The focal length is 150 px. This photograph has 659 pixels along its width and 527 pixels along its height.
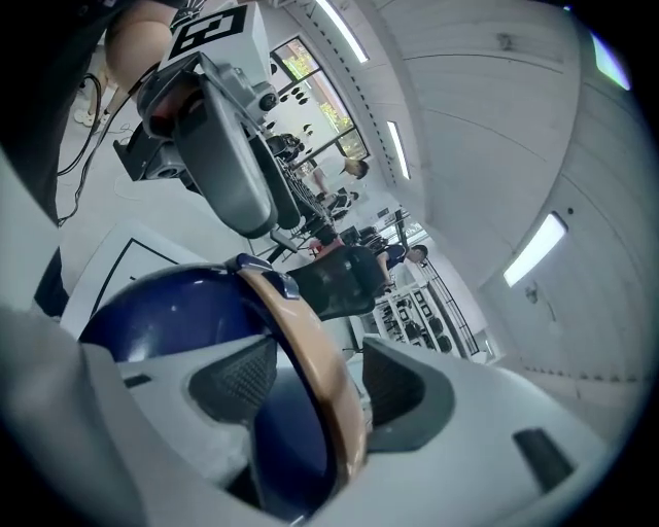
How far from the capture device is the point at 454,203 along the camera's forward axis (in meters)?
2.046

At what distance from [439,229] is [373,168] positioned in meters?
2.444

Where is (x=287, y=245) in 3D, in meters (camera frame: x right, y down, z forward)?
(-0.220, -0.113, 1.002)

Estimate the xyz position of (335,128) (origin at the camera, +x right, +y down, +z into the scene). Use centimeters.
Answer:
(35.0, -340.5, 320.0)

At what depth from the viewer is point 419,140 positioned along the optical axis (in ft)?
5.941

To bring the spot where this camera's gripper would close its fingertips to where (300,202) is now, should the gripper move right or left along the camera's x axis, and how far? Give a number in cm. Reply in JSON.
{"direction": "left", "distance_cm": 15.2}

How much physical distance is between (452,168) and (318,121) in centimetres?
316.8

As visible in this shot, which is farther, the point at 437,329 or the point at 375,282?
the point at 437,329

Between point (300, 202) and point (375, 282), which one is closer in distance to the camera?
point (375, 282)

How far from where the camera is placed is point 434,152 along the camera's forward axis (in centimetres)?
181.5

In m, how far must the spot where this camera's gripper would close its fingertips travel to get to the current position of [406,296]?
3.295

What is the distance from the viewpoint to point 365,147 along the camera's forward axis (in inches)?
143.45

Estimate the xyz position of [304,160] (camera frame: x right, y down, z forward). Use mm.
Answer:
(-465, -2809, 3790)

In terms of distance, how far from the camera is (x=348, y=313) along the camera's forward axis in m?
0.954

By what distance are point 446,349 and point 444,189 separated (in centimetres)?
269.0

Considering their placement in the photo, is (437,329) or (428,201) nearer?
(437,329)

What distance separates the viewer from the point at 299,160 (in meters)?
3.785

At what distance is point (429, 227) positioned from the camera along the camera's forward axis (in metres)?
3.375

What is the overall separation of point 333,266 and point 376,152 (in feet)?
13.746

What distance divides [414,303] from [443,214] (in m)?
1.859

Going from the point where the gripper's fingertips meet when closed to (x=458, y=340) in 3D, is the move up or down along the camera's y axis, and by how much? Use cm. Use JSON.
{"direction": "down", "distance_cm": 126.7}

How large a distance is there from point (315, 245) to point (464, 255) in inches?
114.59

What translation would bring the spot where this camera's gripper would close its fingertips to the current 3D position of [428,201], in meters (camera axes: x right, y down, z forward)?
(2.262, -1.345, 2.653)

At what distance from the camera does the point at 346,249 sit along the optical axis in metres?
1.117

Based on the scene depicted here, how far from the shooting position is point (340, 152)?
147.63 inches

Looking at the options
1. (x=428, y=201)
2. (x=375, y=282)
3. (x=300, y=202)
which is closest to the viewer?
(x=375, y=282)

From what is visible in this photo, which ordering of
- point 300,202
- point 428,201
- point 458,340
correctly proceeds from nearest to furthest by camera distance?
1. point 300,202
2. point 458,340
3. point 428,201
